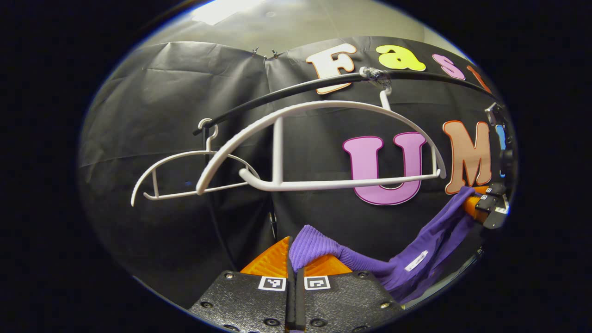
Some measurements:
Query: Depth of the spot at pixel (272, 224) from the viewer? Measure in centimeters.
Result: Roughly 62.6 centimeters from the viewpoint.
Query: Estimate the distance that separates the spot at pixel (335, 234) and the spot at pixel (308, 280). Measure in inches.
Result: Straight line: 21.0 inches.
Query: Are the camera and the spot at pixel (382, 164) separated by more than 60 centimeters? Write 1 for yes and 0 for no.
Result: 0
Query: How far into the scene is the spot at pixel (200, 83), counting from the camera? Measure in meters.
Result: I'd estimate 0.379 meters.
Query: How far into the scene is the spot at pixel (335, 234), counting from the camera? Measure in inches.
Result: Estimated at 20.5 inches.
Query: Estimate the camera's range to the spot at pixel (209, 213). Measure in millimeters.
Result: Roughly 394 millimeters from the viewpoint.
